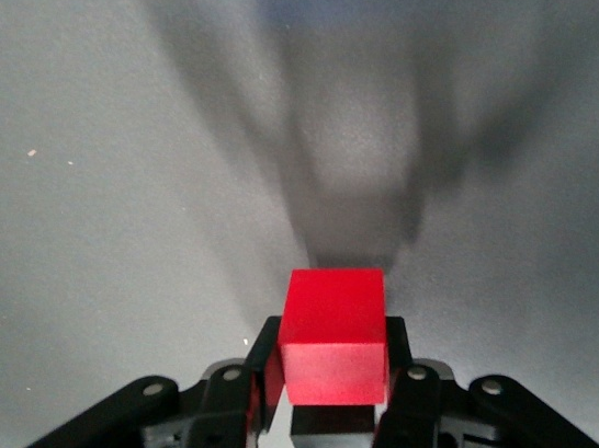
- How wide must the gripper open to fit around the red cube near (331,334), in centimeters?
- 3.5 cm.
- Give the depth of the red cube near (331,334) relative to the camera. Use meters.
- 0.139 m.
